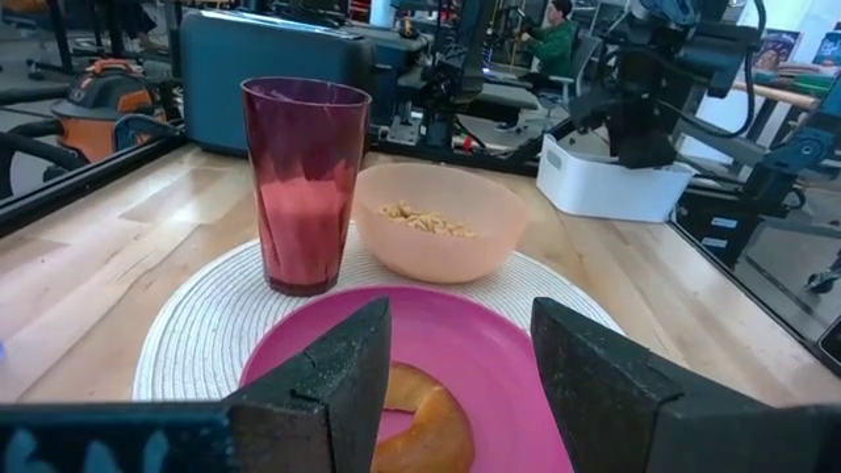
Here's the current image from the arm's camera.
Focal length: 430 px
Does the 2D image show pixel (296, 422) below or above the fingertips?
Below.
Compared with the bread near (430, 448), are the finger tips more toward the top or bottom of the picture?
Top.
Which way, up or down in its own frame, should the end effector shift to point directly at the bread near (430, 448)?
Down.
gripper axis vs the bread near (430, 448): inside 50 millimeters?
No.
